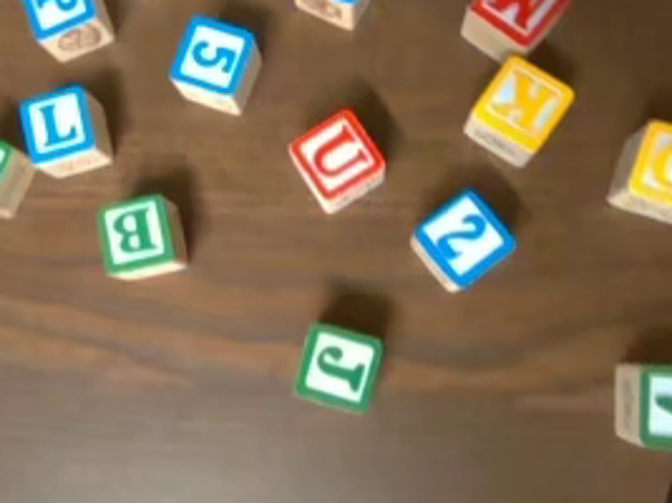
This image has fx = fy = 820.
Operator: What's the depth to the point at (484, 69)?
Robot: The point at (484, 69) sits about 14.8 inches away.
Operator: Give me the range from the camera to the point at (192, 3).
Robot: 15.1 inches.
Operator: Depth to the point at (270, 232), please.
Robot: 14.6 inches or so.
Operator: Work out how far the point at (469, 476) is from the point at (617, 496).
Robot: Somewhere around 2.4 inches.
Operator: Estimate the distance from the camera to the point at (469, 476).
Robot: 14.1 inches from the camera.
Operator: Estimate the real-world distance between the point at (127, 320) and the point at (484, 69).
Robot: Straight line: 7.8 inches.
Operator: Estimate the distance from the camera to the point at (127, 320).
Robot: The depth is 14.5 inches.
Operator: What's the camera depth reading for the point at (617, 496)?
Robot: That's 14.0 inches.
